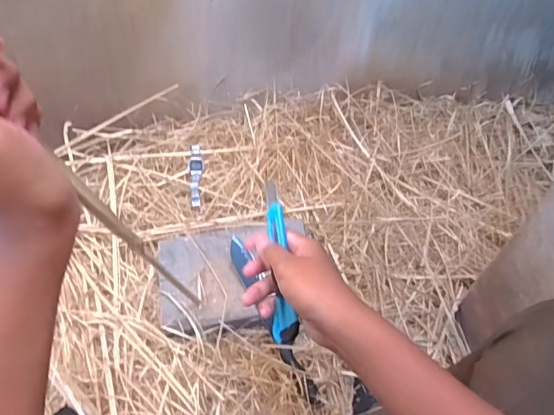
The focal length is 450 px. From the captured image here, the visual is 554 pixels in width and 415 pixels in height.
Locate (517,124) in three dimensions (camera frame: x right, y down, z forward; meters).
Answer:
(0.642, -0.220, 1.200)

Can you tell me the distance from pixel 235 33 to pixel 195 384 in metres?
0.69

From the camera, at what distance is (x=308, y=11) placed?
0.94m

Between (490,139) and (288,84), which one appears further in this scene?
(490,139)

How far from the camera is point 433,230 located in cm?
93.4

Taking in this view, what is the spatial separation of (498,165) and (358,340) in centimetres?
90.3

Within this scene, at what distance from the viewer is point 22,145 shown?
224 mm

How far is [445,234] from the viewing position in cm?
93.1

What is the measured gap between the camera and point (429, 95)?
3.866 feet

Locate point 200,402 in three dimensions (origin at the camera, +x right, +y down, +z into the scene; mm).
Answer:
(-121, 306, 704)

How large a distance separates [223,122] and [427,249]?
1.733 feet

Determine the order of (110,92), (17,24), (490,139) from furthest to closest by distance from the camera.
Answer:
(490,139)
(110,92)
(17,24)

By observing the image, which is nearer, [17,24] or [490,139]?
[17,24]

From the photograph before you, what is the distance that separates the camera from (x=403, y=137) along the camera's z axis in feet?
3.56

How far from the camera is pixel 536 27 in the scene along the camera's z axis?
1.08 meters

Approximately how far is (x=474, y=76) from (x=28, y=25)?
40.77 inches

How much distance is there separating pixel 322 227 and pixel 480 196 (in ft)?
1.32

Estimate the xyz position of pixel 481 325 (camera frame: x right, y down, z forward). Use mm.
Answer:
(359, 208, 793)

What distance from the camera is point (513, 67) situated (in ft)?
3.88

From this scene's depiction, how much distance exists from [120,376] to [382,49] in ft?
2.88

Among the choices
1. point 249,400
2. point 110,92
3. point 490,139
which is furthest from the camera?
point 490,139

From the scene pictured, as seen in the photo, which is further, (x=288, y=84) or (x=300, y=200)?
(x=288, y=84)

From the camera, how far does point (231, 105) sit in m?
1.05
